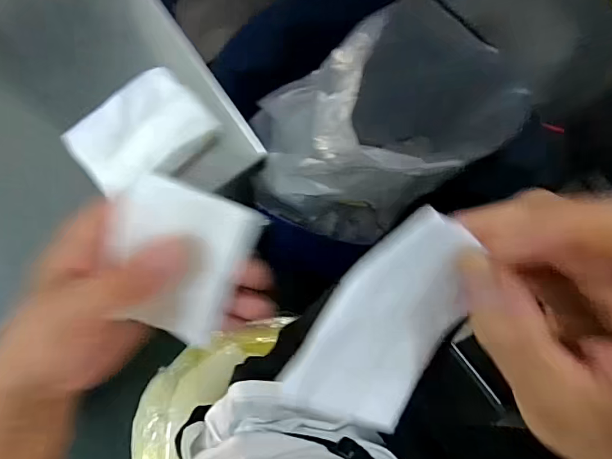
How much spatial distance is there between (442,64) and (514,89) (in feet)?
0.456

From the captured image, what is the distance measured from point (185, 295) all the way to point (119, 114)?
0.586 ft

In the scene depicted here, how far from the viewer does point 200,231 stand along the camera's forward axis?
0.740ft

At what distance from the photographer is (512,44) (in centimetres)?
78.7

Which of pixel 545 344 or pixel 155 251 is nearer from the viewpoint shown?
pixel 545 344

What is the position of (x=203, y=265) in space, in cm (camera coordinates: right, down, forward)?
(-5.5, 1.9, 23.2)

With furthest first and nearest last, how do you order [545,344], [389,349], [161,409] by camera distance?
1. [161,409]
2. [389,349]
3. [545,344]

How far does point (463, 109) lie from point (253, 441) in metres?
0.708

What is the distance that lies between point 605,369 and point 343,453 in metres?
0.319

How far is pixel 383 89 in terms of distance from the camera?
948 millimetres

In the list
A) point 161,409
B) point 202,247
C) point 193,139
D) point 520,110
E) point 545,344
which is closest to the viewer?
point 545,344

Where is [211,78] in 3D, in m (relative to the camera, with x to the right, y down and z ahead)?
(-0.080, -0.127, 0.368)

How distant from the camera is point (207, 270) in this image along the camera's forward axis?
233mm

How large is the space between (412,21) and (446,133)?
0.725ft

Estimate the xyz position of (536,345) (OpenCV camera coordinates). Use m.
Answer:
(0.084, 0.043, 0.176)

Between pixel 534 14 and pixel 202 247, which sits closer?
pixel 202 247

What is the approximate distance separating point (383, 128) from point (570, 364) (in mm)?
841

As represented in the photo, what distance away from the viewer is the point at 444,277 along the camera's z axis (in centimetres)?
19.0

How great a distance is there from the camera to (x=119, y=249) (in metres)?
0.230

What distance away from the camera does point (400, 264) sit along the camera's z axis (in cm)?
17.5

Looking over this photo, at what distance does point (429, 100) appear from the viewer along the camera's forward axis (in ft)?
2.988

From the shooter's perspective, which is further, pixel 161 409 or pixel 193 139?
pixel 161 409

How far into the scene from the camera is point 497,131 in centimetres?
84.8
